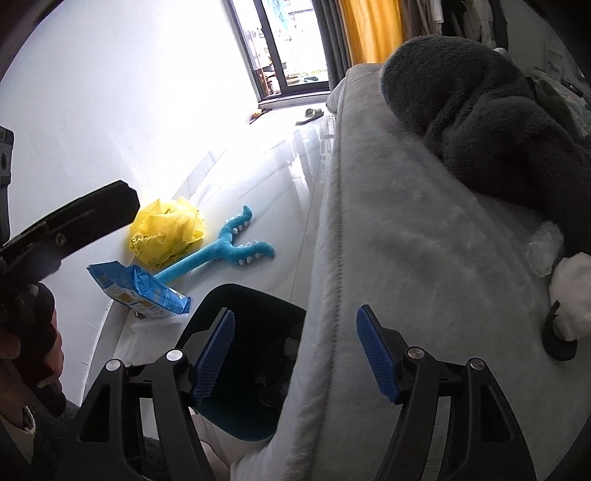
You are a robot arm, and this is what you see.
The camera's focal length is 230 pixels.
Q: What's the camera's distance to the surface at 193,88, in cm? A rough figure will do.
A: 103
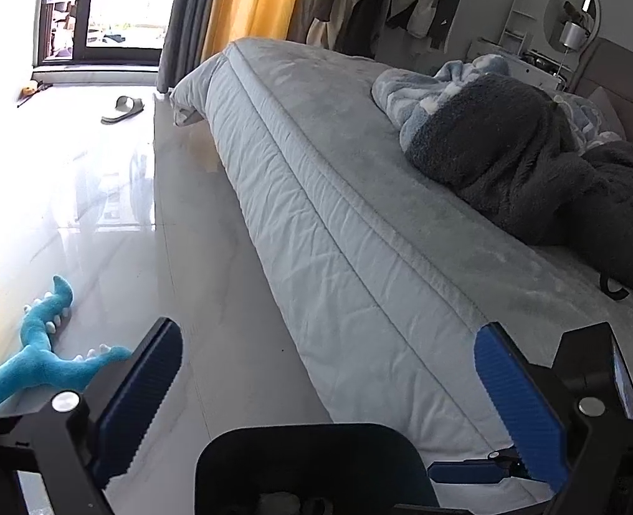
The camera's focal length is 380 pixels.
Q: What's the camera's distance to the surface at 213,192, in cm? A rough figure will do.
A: 112
